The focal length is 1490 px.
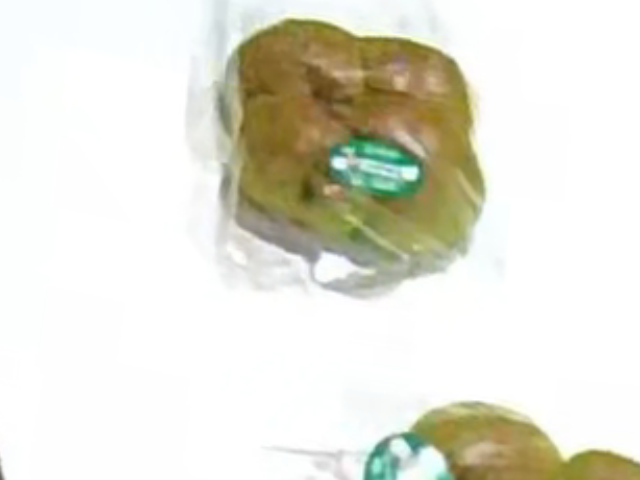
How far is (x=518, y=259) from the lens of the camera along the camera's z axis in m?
0.629

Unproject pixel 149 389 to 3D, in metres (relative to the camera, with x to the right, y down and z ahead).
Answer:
(-0.063, 0.055, 0.555)

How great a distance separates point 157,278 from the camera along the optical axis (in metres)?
0.592

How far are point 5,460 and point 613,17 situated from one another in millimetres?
398

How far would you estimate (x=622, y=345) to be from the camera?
613mm

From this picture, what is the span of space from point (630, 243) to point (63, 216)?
0.244m

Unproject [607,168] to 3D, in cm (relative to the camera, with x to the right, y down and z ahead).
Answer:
(13.1, -3.3, 68.1)

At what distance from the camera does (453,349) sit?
59.0 cm

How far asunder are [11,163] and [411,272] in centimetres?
17.1

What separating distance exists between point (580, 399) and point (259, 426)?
129 mm

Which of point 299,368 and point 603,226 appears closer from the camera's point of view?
point 299,368

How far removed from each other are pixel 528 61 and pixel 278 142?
159mm

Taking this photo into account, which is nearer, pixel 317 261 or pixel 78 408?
pixel 78 408

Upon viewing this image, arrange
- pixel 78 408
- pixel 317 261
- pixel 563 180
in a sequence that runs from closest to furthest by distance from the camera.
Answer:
pixel 78 408 < pixel 317 261 < pixel 563 180

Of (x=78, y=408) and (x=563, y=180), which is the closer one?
(x=78, y=408)

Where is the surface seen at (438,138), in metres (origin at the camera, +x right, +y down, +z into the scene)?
(0.050, -0.043, 0.629)

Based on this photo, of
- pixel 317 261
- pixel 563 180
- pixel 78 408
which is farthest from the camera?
pixel 563 180

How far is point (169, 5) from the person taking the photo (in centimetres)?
70.9

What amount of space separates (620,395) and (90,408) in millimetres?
208

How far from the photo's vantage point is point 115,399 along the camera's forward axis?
54.9cm

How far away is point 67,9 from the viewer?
69.7 cm

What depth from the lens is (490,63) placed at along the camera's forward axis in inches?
27.75

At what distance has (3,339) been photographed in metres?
0.553
